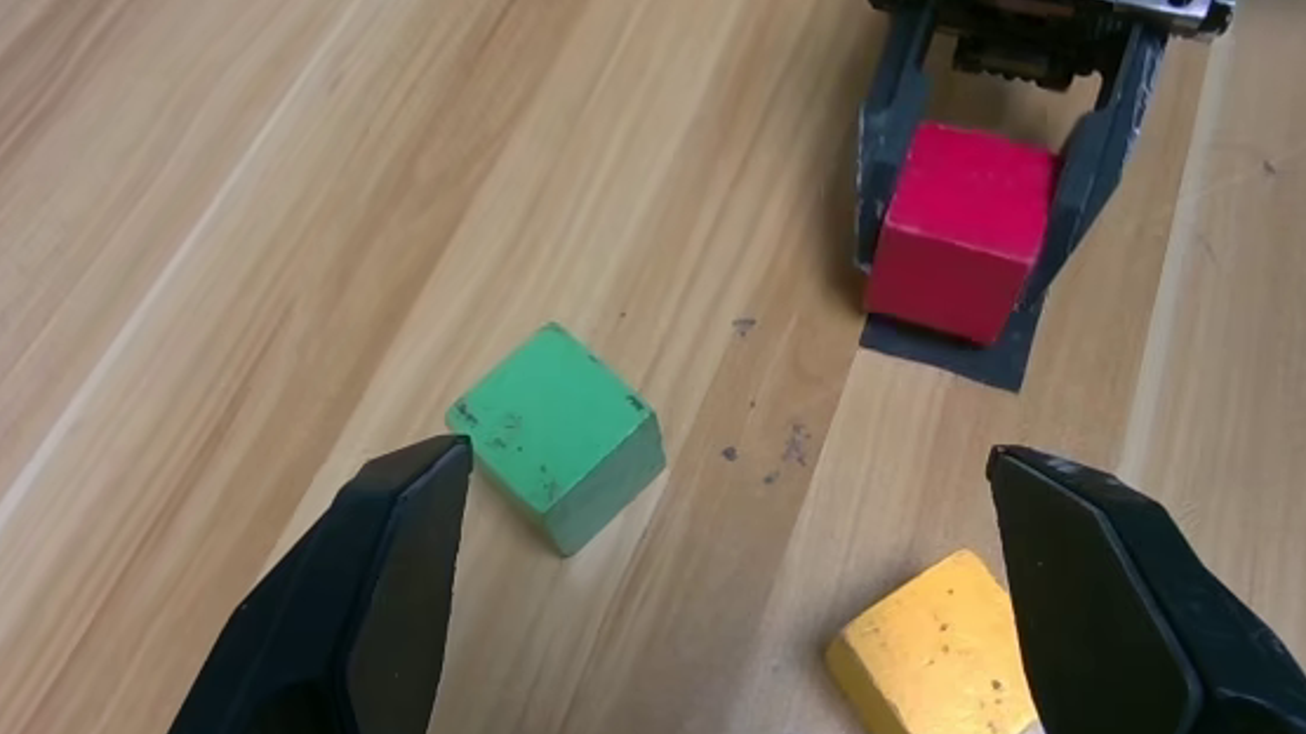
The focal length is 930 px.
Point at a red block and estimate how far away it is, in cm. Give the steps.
Pixel: (965, 224)
Endpoints: (935, 328), (992, 136)
Size in the image = √((992 − 935)² + (328 − 136)²) = 200 px
Actual size ≈ 5.5 cm
Depth = focal length × actual size / size in the image = 930 × 5.5 / 200 = 25.6 cm
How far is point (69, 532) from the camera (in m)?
0.276
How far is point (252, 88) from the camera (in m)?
0.345
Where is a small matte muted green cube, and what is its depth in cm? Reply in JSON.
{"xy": [558, 426], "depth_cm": 23.4}
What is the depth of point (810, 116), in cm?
32.1
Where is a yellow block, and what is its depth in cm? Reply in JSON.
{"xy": [923, 662], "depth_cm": 20.7}
